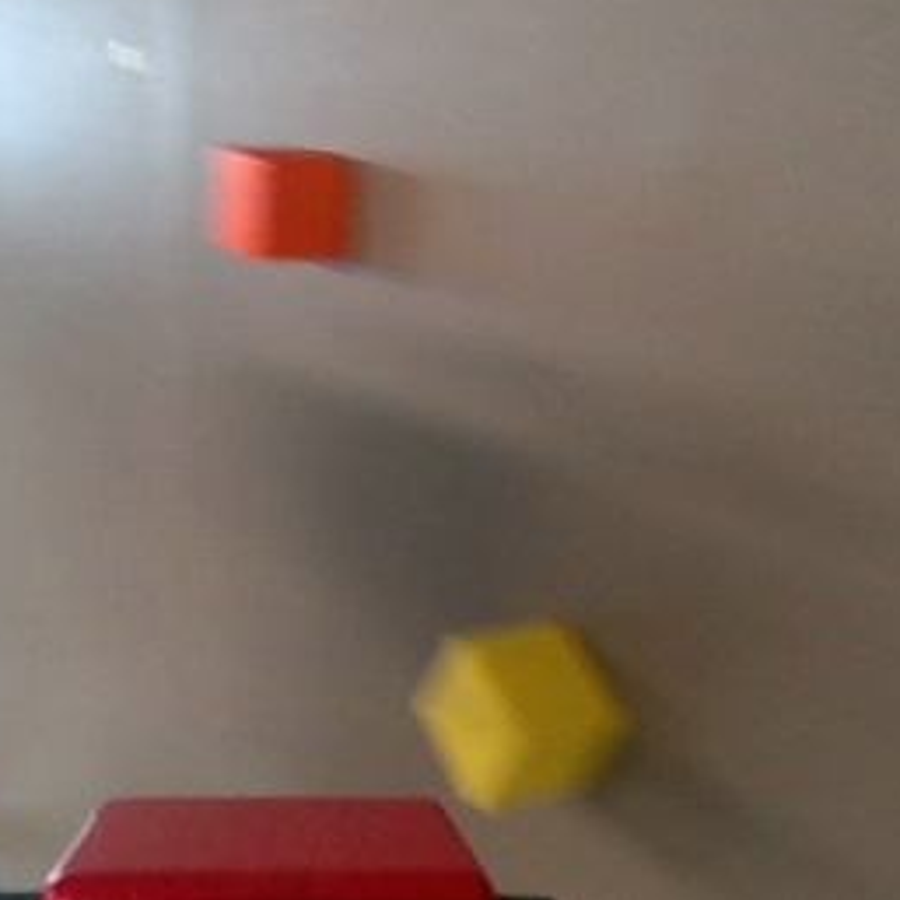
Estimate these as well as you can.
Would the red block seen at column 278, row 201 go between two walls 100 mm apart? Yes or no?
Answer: Yes
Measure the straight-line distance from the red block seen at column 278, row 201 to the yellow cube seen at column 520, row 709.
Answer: 276 mm
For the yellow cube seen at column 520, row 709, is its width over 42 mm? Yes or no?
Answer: Yes
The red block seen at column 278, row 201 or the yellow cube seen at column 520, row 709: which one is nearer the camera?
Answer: The yellow cube
